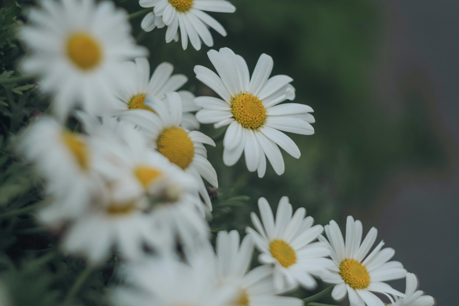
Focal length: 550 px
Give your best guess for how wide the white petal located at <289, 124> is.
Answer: 0.5 cm.
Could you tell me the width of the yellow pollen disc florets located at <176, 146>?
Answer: 1.3 cm.
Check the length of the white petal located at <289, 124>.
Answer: 1.8 cm.
